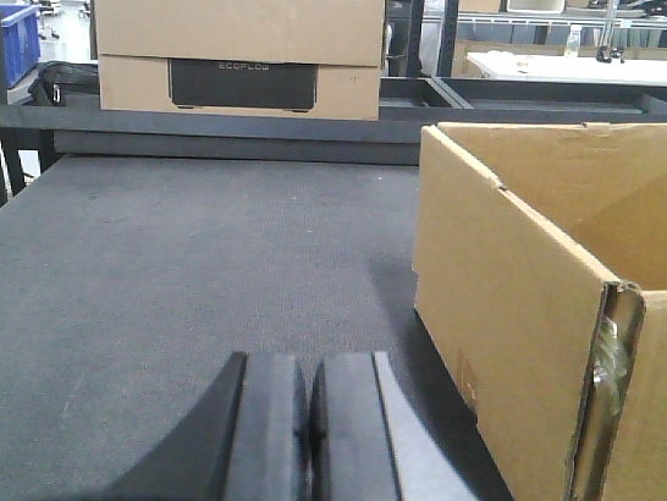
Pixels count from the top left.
Out of point (342, 365) and point (629, 246), closest to the camera is point (342, 365).
The vector from point (342, 365) to point (337, 128) has a length of 91.9 centimetres.
Looking at point (606, 458) and point (44, 159), what sits nearer the lens is point (606, 458).
Of point (612, 212) and point (337, 128), the camera is farther from point (337, 128).
Measured point to point, point (423, 188) and point (612, 212) are 18.4 centimetres apart.
The distance separating point (629, 246) and point (44, 159) is roughly 89.0 centimetres.
In this image, the depth of point (423, 188) is roughly 55.0 centimetres.
